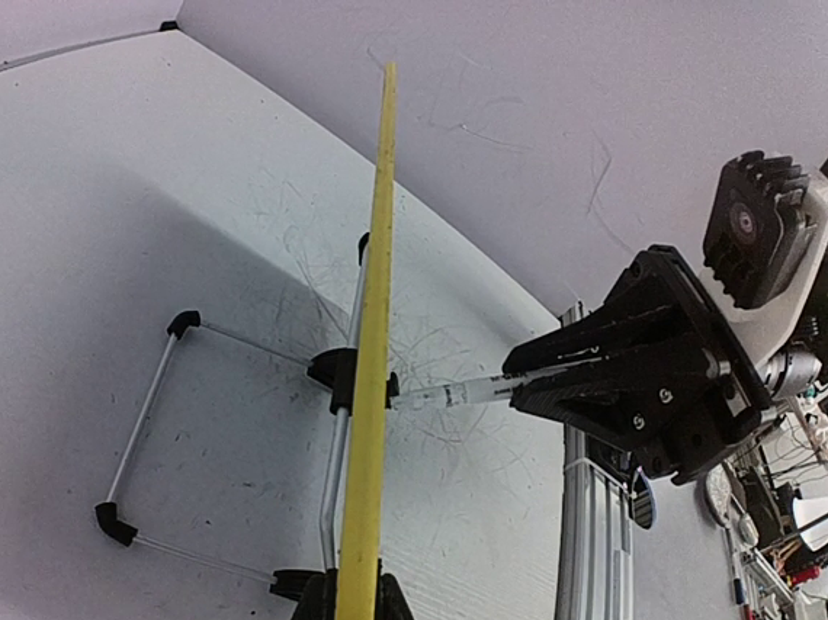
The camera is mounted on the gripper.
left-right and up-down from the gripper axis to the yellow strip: 0.0 centimetres to the right, then 2.8 centimetres up.
